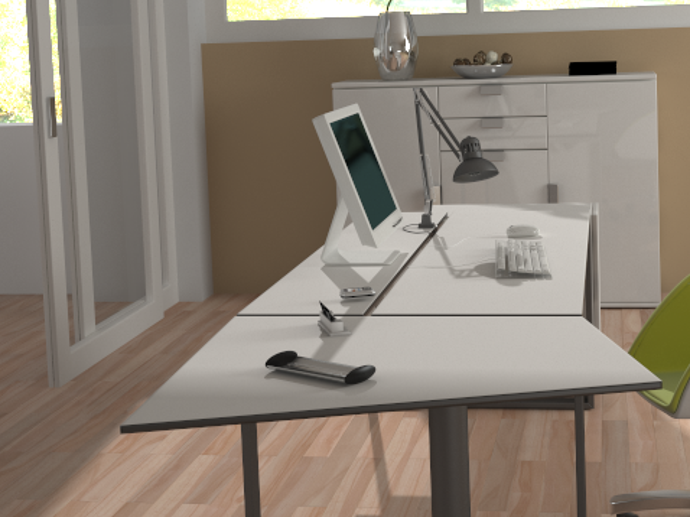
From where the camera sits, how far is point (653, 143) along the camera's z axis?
5766mm

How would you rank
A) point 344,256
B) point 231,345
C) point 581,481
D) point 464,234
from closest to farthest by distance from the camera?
point 231,345 < point 581,481 < point 344,256 < point 464,234

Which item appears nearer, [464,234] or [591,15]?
[464,234]

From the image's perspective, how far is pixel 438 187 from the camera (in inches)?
236

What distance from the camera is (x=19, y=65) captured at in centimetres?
1339

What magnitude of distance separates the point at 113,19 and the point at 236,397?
11.9 feet

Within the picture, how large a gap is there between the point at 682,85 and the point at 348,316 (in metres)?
3.65

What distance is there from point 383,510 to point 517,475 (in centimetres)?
46

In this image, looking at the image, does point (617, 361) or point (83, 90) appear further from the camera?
point (83, 90)

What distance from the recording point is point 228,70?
6.49m

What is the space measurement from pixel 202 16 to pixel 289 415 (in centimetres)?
459

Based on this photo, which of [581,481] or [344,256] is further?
[344,256]

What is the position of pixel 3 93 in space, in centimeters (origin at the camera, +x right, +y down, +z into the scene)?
(-357, -174, 1341)

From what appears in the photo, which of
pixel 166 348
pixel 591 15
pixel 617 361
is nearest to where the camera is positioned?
pixel 617 361

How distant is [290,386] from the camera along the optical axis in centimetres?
239

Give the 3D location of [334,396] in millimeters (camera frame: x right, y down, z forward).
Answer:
(-18, 244, 2309)

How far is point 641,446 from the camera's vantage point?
4.05m

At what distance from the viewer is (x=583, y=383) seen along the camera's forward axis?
91.0 inches

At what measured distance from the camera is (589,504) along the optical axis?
3.61 metres

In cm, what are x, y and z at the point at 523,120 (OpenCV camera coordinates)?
(83, -64, 586)

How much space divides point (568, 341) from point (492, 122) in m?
3.36

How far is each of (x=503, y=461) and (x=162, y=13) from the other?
3262 mm

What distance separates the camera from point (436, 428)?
8.52 ft
